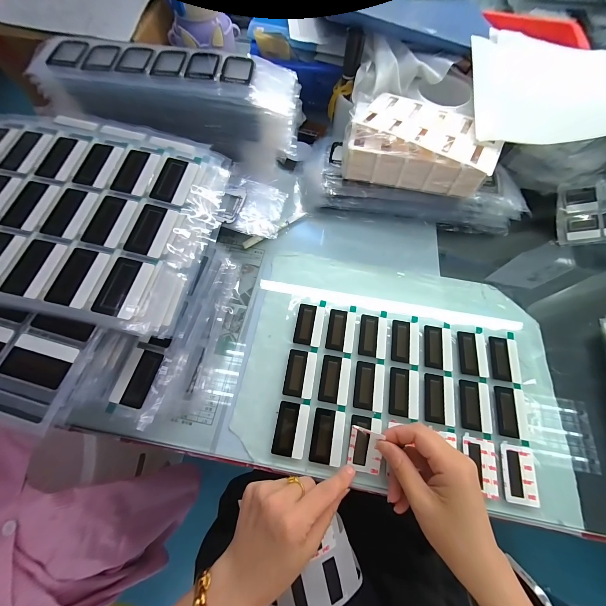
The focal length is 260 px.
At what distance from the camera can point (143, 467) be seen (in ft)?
2.056

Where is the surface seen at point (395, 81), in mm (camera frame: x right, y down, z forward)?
(136, -326, 381)

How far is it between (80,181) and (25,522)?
1.598 feet

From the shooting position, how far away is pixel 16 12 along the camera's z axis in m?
0.556

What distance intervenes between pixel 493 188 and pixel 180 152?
1.368 ft

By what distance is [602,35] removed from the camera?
526 mm

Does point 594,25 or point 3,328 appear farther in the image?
point 594,25

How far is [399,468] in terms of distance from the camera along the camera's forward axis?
0.799ft

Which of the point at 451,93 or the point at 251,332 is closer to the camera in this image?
the point at 251,332

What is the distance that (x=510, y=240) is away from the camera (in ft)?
4.438

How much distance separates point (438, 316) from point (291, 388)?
0.217 m

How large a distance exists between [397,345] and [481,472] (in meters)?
0.153

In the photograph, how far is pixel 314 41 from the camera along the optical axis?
0.404 metres

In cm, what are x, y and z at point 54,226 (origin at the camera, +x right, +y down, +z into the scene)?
(-24.1, -7.4, 25.1)

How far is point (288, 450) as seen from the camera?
280mm

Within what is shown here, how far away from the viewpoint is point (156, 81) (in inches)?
12.29

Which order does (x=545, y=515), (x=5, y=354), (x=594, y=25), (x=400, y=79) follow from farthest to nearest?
(x=594, y=25), (x=400, y=79), (x=545, y=515), (x=5, y=354)

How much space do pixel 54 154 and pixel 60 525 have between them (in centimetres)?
51.4

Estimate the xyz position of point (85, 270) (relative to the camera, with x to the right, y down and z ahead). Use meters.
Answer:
(-0.195, -0.029, 0.233)

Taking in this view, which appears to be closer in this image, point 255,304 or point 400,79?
point 255,304

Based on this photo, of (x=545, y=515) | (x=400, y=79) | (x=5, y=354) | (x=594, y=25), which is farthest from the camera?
(x=594, y=25)

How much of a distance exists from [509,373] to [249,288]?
13.64 inches

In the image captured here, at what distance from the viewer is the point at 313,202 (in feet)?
1.298
